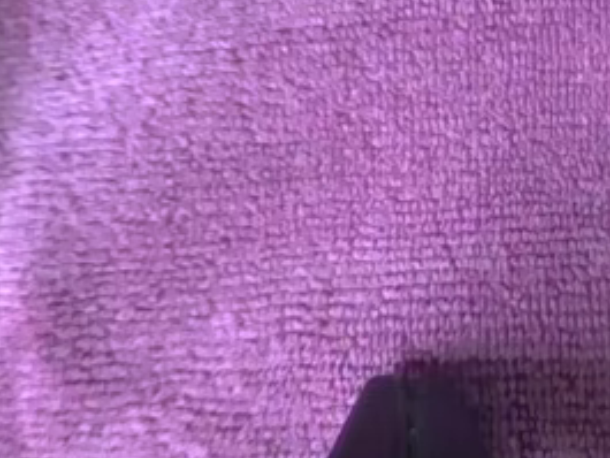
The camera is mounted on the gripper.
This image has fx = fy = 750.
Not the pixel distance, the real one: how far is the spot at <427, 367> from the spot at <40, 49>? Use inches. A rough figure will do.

3

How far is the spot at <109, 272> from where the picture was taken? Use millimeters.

110

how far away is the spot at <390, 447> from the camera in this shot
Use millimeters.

76

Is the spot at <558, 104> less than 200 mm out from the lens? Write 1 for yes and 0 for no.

1

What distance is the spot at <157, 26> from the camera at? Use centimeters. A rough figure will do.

11

